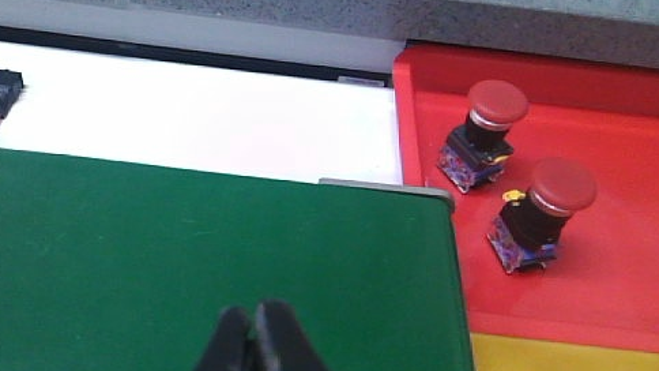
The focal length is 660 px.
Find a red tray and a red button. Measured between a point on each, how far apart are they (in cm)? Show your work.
Red tray: at (613, 291), depth ≈ 42.8 cm
Red button: at (499, 101), depth ≈ 43.0 cm
Offset in the image plane ≈ 14.0 cm
Depth offset = 43.0 − 42.8 = 0.2 cm
Distance = √(offset in the image plane² + depth offset²) = √(14.0² + 0.2²) = 14.0 cm
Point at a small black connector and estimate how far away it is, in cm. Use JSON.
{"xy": [4, 86], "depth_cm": 50.6}
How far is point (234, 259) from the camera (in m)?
0.350
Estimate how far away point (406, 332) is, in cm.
32.9
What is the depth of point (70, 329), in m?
0.317
